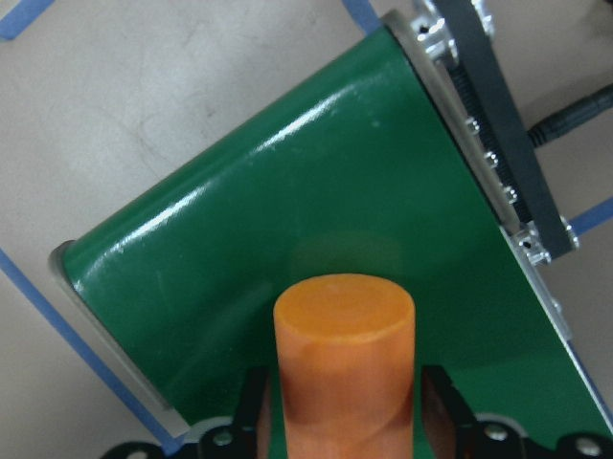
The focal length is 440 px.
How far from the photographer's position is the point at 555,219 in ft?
0.584

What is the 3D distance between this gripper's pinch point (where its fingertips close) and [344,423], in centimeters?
2.5

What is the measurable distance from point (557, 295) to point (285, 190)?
6.62 inches

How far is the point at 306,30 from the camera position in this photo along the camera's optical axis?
20.5cm

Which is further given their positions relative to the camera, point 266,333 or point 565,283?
point 565,283

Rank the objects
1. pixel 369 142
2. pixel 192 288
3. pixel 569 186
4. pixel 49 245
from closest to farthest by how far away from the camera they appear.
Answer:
pixel 369 142, pixel 192 288, pixel 569 186, pixel 49 245

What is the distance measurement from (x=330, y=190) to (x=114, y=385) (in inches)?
8.24

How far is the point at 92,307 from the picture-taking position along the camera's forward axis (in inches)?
6.87

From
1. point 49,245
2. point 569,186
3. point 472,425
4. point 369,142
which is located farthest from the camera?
point 49,245

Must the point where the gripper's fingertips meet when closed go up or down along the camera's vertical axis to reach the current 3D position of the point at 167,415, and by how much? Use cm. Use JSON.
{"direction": "down", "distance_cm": 6.0}

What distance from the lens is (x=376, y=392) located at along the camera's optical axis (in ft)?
0.440

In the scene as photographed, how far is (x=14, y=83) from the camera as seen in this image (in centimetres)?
22.4

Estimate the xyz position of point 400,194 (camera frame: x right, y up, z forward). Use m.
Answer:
(0.032, 0.013, 0.154)

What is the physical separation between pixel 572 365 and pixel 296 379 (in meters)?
0.109

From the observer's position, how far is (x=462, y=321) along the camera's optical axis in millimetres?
167

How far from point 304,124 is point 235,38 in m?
0.088

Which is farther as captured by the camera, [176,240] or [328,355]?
[176,240]

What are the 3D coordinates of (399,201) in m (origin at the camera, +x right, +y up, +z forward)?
(0.032, 0.010, 0.155)

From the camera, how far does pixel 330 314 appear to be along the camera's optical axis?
5.50 inches

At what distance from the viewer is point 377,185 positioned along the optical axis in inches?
6.04

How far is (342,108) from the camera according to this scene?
146 millimetres

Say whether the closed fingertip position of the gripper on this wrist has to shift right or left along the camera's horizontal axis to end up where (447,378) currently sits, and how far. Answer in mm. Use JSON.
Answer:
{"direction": "right", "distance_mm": 33}

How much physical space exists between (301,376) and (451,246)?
0.228 feet

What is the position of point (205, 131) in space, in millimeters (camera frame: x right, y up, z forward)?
(-52, 50, 223)

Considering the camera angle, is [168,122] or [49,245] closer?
[168,122]

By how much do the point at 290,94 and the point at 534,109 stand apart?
4.95 inches

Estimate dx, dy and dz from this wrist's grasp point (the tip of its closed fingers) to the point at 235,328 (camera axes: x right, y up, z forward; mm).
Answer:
(-42, 19, 15)
